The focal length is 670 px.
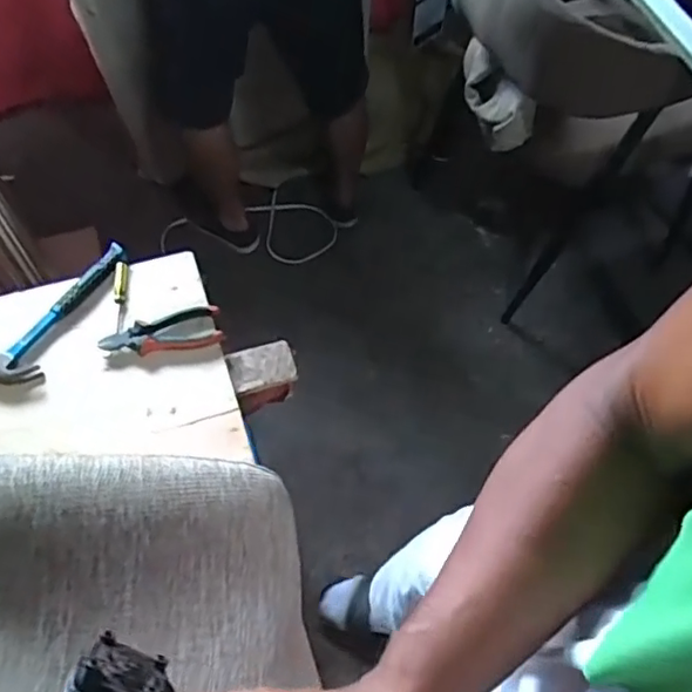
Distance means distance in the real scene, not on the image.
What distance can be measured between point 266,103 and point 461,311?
0.656 meters

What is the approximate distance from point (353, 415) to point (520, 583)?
112.7 cm

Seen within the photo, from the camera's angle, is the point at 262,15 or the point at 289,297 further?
the point at 289,297

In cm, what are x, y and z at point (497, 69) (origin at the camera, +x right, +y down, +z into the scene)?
(28.5, -51.9, 126.4)

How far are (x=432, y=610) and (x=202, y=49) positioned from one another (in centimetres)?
124.0

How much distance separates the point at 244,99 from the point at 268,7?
0.278m

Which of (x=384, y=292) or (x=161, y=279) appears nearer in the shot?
(x=161, y=279)

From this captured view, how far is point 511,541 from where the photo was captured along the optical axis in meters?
0.355

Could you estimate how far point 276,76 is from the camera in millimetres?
1440

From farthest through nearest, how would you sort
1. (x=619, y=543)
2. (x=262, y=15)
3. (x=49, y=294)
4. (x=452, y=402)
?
1. (x=452, y=402)
2. (x=262, y=15)
3. (x=49, y=294)
4. (x=619, y=543)

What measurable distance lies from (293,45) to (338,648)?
1185 millimetres

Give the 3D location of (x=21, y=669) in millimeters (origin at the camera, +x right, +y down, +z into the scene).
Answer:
(-302, 300, 626)

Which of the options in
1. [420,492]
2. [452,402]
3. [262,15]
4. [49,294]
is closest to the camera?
[49,294]

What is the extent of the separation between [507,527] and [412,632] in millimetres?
75

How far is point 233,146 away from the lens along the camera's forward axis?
1623 mm

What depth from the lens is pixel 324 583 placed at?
1.353 metres

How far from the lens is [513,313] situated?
162.7cm

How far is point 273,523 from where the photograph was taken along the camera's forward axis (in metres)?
0.715

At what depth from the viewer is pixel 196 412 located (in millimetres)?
922

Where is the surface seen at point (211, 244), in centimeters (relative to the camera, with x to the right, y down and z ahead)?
(-35.2, -26.6, 176.6)

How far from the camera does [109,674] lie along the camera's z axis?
335 mm

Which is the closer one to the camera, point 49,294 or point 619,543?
point 619,543

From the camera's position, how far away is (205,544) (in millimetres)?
677
